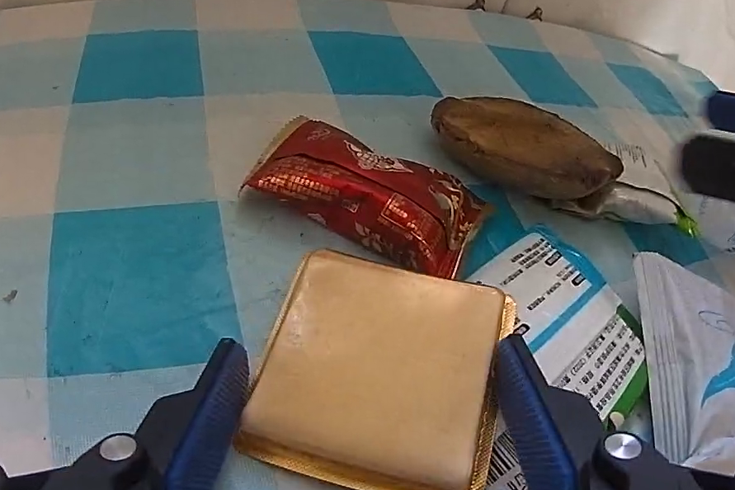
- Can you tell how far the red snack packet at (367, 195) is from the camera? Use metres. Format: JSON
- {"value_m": 0.155}
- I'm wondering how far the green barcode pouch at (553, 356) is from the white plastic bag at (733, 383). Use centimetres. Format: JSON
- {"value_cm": 7.1}
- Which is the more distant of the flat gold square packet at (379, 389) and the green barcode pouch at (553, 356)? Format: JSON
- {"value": "green barcode pouch"}
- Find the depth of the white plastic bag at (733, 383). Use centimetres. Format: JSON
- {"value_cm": 13.2}
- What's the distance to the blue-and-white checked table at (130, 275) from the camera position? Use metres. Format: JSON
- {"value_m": 0.135}
